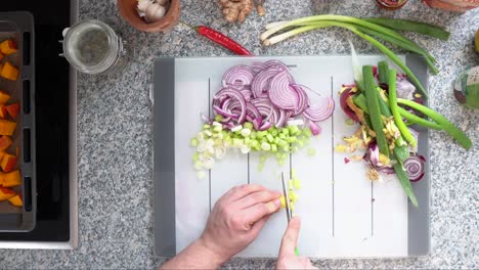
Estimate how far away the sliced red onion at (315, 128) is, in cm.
79.5
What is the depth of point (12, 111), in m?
0.787
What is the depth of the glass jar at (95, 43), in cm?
76.6
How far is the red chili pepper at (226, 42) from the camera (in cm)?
81.0
